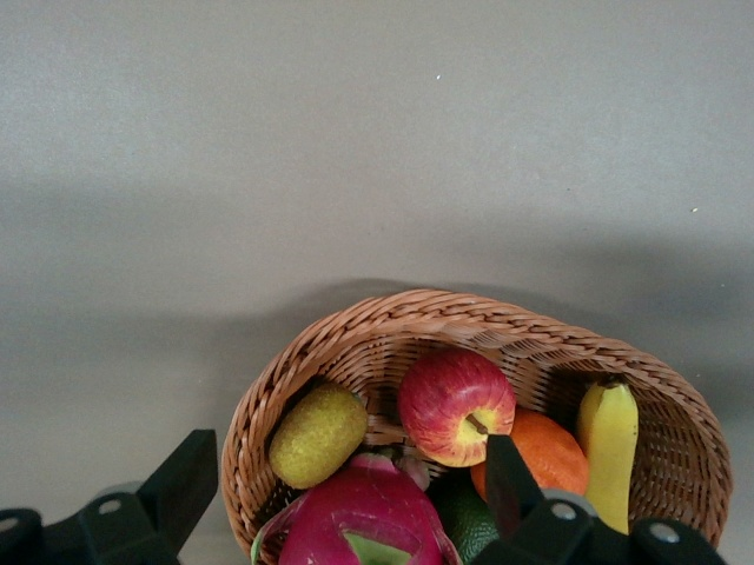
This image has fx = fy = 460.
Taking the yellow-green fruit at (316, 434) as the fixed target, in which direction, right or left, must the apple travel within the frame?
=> left
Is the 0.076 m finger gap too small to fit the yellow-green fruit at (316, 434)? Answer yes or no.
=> no
